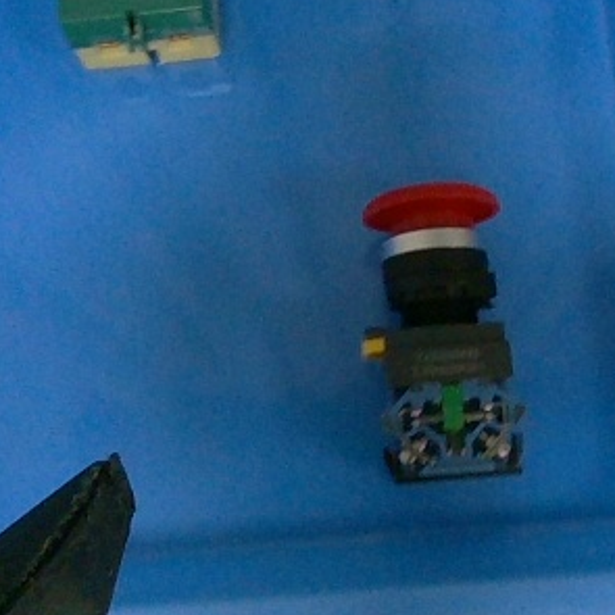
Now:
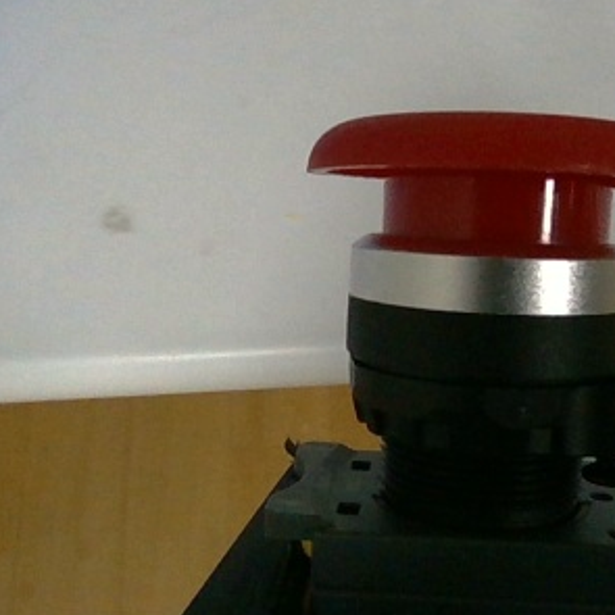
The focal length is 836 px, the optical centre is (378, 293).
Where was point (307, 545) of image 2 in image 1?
on the gripper
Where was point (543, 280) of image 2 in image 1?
moved
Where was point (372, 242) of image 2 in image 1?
moved
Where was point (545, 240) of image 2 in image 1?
moved
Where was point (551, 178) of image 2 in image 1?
moved
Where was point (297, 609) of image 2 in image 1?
on the gripper
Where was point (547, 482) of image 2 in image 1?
on the gripper
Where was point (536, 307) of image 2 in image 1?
moved
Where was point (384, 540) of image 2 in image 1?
on the gripper
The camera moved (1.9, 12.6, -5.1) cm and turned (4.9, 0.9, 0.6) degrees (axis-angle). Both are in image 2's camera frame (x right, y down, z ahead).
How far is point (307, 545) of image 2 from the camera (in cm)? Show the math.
Same point in image 1: it moves with the camera, so can't triangulate
Estimated depth ~ 8.1 cm
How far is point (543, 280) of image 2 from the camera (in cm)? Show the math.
Same point in image 1: it moved, so can't triangulate
Estimated depth ~ 7.5 cm
